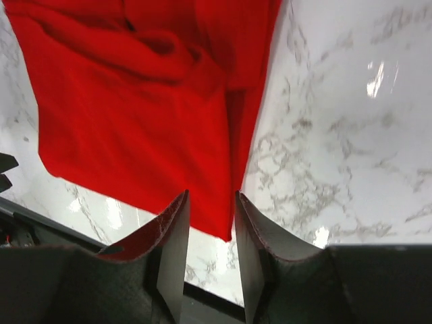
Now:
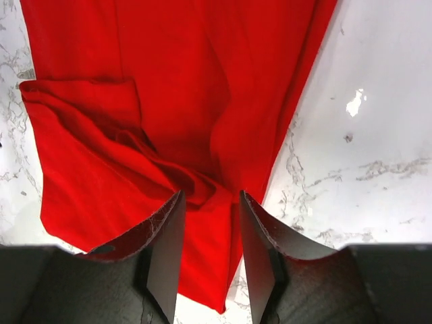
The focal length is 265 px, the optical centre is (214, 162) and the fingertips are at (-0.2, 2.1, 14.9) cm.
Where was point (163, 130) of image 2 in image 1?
[146, 12]
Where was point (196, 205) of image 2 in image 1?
[179, 80]
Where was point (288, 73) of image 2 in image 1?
out of view
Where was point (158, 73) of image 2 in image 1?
out of view
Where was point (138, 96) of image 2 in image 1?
out of view
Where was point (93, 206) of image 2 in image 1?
[87, 129]
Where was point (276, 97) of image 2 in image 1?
out of view
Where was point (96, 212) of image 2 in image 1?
[90, 136]
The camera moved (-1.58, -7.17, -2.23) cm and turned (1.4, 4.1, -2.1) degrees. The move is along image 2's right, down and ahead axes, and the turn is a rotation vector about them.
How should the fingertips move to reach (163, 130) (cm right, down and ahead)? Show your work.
Match in image 1: (146, 12)
Lens distortion: small
With the camera's turn undone = (146, 12) rotated by (-1.4, -4.1, 2.1) degrees = (132, 15)
Disparity in y = 15 - 130 = -115 px
Pixels from centre = 15 - 162 = -147 px
Depth = (focal length × move down - pixels from centre × move ahead) / disparity = (265 × (-7.17) - (-147) × (-2.23)) / (-115) = (-1900.05 - 327.81) / (-115) = -2227.86 / (-115) = 19.4 cm
Right of the camera = (x - centre x) × depth / focal length = (163 - 214) × 19.4 / 265 = -3.7 cm
Down from the camera = (y - centre y) × depth / focal length = (130 - 162) × 19.4 / 265 = -2.3 cm
From the fingertips = (right, down, depth) - fingertips = (-3.7, -2.3, 19.4) - (-0.2, 2.1, 14.9) = (-3.5, -4.4, 4.5) cm
Between the fingers? no
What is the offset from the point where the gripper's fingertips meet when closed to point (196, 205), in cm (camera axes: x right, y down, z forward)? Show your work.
Match in image 1: (179, 80)
Lens distortion: small
With the camera's turn undone = (179, 80) rotated by (-1.4, -4.1, 2.1) degrees = (163, 85)
Disparity in y = 85 - 205 = -120 px
Pixels from centre = 85 - 162 = -77 px
Depth = (focal length × move down - pixels from centre × move ahead) / disparity = (265 × (-7.17) - (-77) × (-2.23)) / (-120) = (-1900.05 - 171.71) / (-120) = -2071.76 / (-120) = 17.3 cm
Right of the camera = (x - centre x) × depth / focal length = (196 - 214) × 17.3 / 265 = -1.2 cm
Down from the camera = (y - centre y) × depth / focal length = (205 - 162) × 17.3 / 265 = 2.8 cm
From the fingertips = (right, down, depth) - fingertips = (-1.2, 2.8, 17.3) - (-0.2, 2.1, 14.9) = (-1.0, 0.7, 2.4) cm
Between the fingers? no
